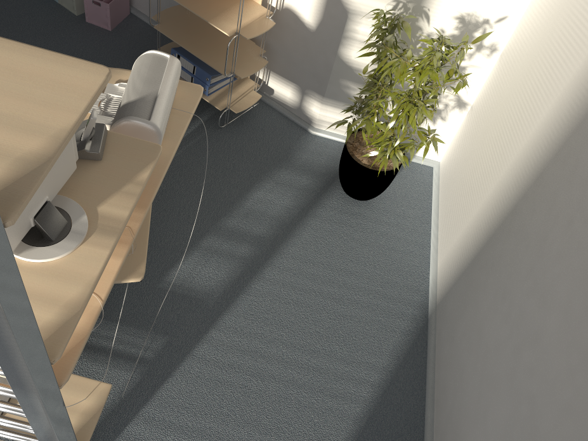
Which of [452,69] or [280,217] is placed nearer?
[452,69]

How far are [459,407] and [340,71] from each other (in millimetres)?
1846

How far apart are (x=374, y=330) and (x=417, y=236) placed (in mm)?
674

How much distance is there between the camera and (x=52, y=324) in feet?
4.84

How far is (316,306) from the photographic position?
2709 mm

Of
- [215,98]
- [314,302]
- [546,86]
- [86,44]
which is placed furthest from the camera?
[86,44]

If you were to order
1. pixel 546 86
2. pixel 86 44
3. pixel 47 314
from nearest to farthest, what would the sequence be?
pixel 47 314 < pixel 546 86 < pixel 86 44

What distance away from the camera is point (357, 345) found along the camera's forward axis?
2621 millimetres

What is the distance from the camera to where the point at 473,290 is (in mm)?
2390

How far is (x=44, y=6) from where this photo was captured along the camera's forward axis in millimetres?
3733

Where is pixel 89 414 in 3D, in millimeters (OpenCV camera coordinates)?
(-756, 718, 2073)

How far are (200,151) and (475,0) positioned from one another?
162 centimetres

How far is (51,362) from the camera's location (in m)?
1.42

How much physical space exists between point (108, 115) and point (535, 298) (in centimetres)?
170

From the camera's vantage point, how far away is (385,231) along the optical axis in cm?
309

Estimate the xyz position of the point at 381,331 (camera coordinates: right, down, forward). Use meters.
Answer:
(0.42, 0.53, 2.69)

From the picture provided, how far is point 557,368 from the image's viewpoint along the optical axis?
5.29 ft

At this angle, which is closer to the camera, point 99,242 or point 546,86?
point 99,242

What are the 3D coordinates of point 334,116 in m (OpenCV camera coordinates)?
(0.24, -0.62, 3.36)

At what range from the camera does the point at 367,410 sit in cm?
244

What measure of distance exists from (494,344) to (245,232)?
135 centimetres

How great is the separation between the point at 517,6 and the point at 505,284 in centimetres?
141

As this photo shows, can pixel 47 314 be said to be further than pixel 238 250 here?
No
